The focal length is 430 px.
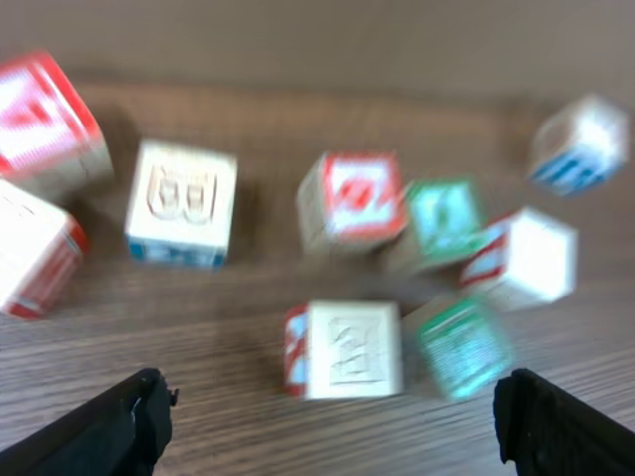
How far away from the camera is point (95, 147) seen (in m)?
0.142

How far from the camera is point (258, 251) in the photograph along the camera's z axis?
0.568 ft

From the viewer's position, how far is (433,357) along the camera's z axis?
154 millimetres

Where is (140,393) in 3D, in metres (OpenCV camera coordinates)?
(-0.035, 0.031, 0.086)

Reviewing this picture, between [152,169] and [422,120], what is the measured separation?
139mm

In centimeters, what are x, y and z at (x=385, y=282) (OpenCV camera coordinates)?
(3.0, 1.9, 18.7)

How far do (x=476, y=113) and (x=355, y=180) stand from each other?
0.376 ft

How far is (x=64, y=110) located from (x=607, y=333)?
0.265 meters

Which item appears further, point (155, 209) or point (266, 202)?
point (266, 202)

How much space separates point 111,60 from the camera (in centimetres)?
16.3

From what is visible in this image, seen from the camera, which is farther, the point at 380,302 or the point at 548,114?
the point at 548,114

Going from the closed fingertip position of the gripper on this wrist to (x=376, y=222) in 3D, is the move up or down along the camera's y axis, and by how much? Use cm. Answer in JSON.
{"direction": "up", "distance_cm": 4.0}

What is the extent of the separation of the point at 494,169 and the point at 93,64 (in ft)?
0.627

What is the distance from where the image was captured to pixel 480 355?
0.153 metres

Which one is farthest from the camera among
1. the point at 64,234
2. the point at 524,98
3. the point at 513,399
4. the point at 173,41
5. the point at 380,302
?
the point at 524,98

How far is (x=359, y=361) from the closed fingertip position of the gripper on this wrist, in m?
0.049

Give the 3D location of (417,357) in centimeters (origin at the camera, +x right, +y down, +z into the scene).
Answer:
(4.3, 5.1, 18.2)

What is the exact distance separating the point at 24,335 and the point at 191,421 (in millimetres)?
60

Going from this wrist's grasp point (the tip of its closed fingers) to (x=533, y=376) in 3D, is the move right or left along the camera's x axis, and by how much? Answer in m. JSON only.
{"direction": "right", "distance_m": 0.039}

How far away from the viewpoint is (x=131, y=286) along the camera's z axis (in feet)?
0.509

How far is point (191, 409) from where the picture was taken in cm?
15.0

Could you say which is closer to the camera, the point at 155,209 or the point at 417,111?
the point at 155,209

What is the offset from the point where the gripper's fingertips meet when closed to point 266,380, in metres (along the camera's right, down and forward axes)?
(-0.023, 0.019, 0.065)

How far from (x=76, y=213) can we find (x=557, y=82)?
0.240 meters

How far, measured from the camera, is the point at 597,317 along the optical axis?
0.726 feet

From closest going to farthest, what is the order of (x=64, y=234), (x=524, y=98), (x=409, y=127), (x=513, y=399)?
(x=513, y=399), (x=64, y=234), (x=409, y=127), (x=524, y=98)

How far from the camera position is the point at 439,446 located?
17.4 centimetres
